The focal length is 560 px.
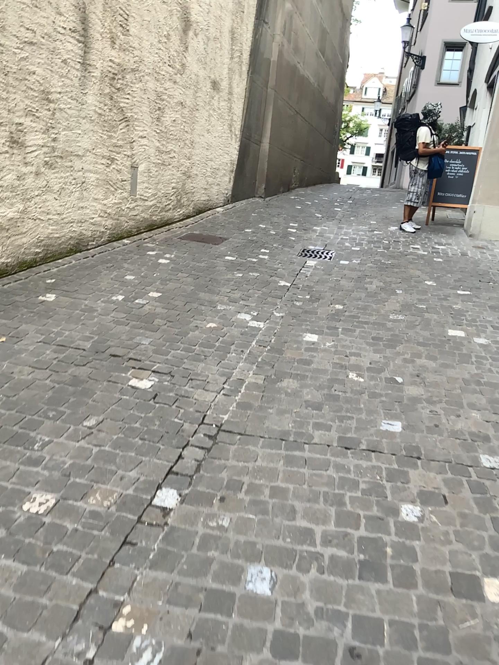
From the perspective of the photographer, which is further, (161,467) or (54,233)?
(54,233)

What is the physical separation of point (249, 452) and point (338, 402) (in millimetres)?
678

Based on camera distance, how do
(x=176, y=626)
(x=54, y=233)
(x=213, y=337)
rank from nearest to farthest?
1. (x=176, y=626)
2. (x=213, y=337)
3. (x=54, y=233)

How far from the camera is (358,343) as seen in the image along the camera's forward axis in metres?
3.65

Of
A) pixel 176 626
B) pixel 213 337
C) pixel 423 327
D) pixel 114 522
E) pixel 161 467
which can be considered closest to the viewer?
pixel 176 626

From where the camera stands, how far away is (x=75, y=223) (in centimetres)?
487

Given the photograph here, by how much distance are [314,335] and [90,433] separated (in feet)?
5.90

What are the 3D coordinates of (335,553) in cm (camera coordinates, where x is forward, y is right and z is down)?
(183, 29, 75)

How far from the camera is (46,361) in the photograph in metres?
2.99

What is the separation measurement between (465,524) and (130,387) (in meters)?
1.66

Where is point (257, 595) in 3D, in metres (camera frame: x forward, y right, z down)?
(1.66, 0.03, 0.81)

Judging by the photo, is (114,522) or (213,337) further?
(213,337)

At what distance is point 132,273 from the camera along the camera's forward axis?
467cm

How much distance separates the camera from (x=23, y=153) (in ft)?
13.6

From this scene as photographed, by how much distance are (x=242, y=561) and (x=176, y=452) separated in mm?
671

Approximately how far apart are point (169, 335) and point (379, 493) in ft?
5.92

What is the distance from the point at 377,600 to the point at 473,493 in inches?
28.8

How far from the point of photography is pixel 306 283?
4.89 m

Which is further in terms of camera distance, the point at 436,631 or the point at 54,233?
the point at 54,233

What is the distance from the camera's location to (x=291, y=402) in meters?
2.85

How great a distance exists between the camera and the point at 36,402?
2.58 metres

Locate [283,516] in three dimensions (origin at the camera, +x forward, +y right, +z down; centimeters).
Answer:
(200, 12, 69)

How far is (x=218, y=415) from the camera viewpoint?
2.68 m
